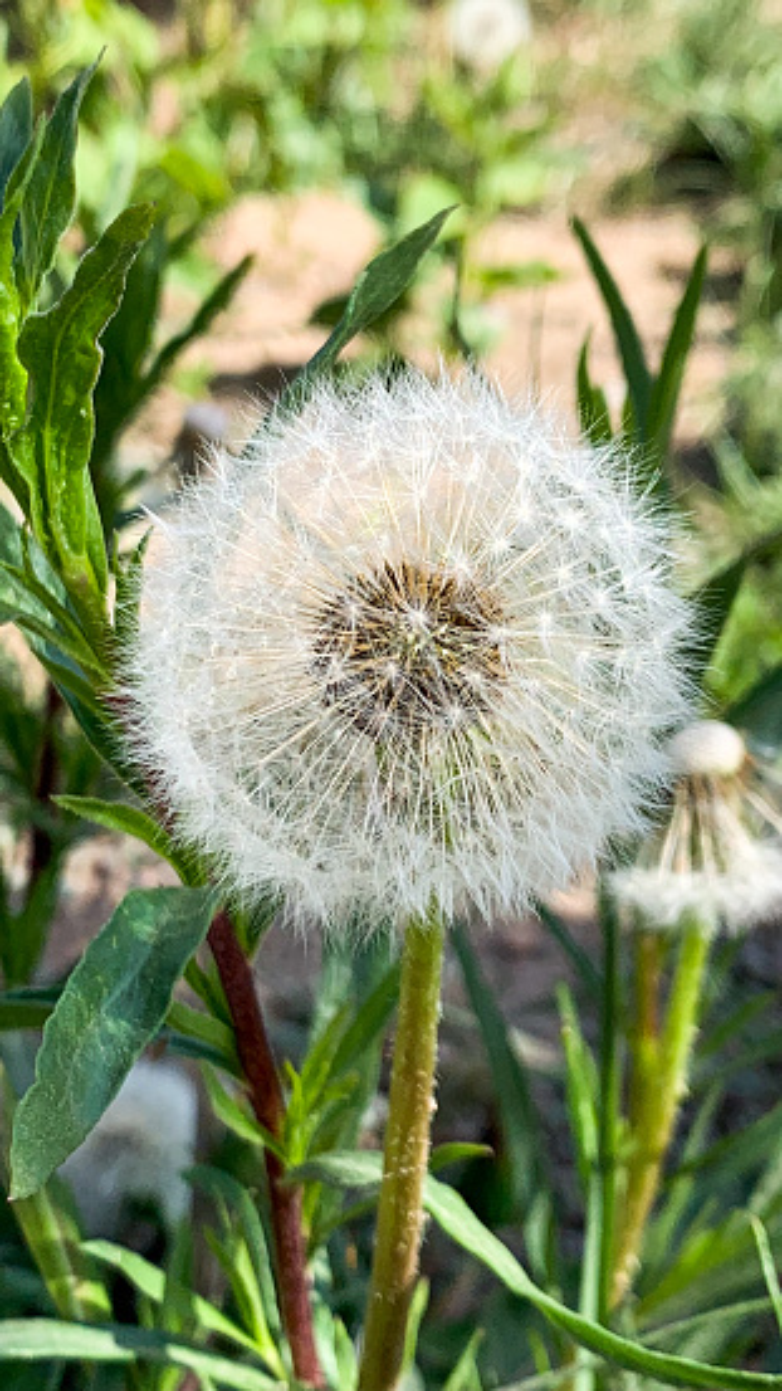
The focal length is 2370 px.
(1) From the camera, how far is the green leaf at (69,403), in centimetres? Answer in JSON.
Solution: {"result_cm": 21.5}
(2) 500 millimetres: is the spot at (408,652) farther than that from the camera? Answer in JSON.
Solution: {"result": false}
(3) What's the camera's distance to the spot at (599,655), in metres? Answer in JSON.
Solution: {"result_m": 0.233}
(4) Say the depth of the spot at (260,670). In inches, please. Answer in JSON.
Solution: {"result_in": 9.0}
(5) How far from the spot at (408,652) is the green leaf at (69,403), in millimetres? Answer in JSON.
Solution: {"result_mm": 40}
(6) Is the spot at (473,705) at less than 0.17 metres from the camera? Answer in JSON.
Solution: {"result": false}
